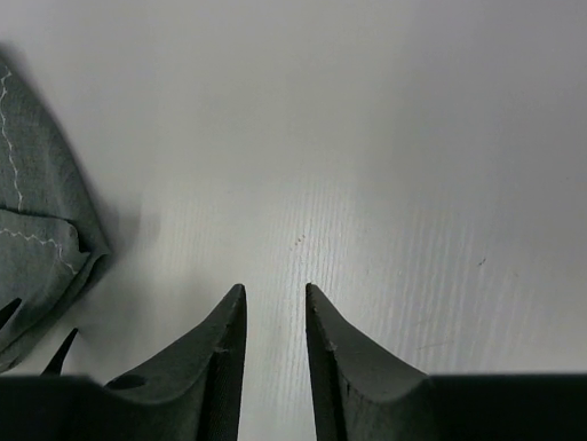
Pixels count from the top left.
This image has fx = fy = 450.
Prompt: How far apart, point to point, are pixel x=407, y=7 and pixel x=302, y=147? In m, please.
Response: 0.094 m

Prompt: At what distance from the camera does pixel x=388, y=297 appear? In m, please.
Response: 0.254 m

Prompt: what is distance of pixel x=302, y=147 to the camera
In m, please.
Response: 0.272 m

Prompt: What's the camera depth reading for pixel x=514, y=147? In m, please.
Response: 0.220 m

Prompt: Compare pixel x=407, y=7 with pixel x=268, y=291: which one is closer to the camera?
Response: pixel x=407, y=7

